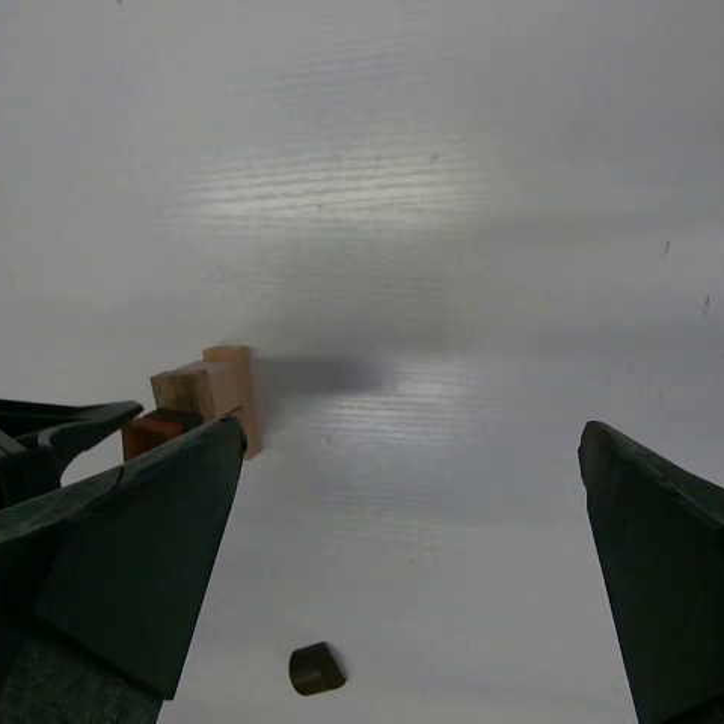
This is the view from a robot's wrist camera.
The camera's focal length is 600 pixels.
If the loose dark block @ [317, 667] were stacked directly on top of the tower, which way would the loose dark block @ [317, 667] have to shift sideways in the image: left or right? left
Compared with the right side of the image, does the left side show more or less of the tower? more
